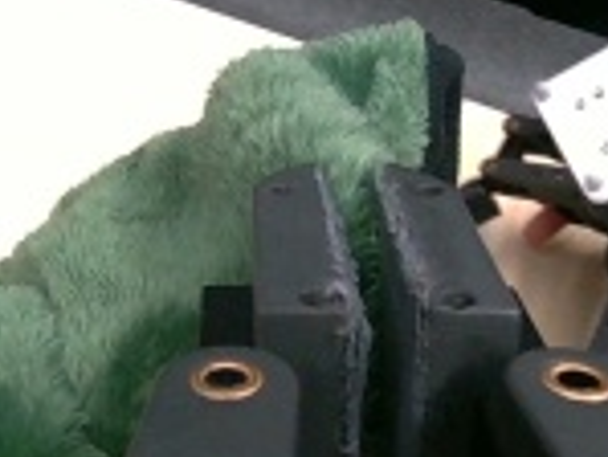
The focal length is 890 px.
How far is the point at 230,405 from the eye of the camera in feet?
0.226

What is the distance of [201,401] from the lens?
69 mm

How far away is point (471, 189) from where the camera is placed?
1.291 ft

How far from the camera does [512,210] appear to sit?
1.458ft

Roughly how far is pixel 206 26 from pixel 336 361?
1.453 feet

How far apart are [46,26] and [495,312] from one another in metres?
0.450

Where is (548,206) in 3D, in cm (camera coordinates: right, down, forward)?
(10.5, -1.0, 38.6)

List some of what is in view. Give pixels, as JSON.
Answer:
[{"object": "fuzzy fabric", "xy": [99, 287]}]

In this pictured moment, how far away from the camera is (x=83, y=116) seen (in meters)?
0.442

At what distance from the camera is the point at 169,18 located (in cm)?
50.2

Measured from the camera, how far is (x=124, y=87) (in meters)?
0.461

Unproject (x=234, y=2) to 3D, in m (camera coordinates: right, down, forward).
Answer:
(-0.124, -0.401, 1.547)

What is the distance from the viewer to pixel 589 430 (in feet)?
0.219
